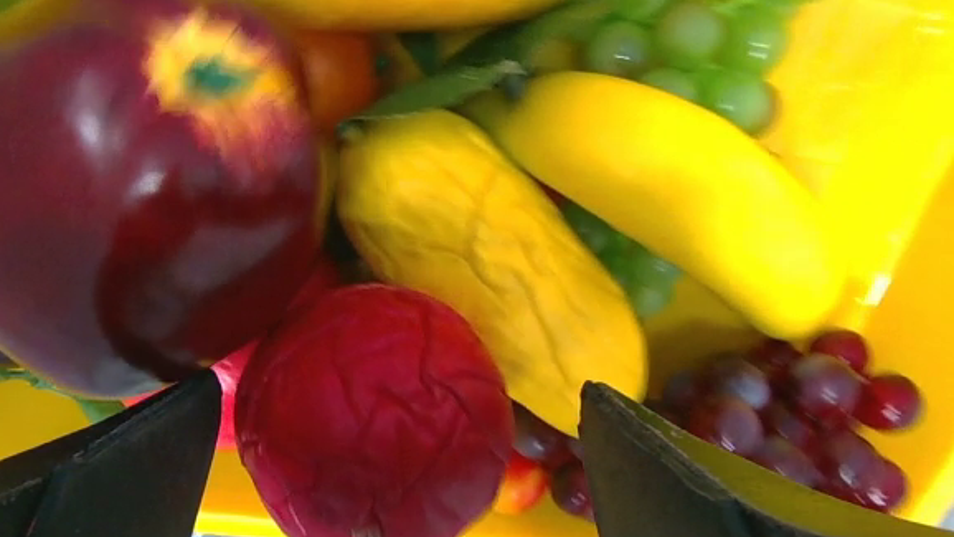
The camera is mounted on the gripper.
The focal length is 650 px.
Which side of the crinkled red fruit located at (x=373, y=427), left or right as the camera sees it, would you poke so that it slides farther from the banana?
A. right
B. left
A. right
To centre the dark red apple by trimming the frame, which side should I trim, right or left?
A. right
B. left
A. right
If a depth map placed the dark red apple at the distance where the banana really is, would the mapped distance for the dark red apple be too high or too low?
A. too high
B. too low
A. too high
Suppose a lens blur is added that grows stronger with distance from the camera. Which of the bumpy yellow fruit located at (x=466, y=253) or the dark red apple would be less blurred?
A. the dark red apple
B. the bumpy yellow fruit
A. the dark red apple
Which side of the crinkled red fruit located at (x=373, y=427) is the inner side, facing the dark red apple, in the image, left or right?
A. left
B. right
A. left
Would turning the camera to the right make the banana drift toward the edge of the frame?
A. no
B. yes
A. no
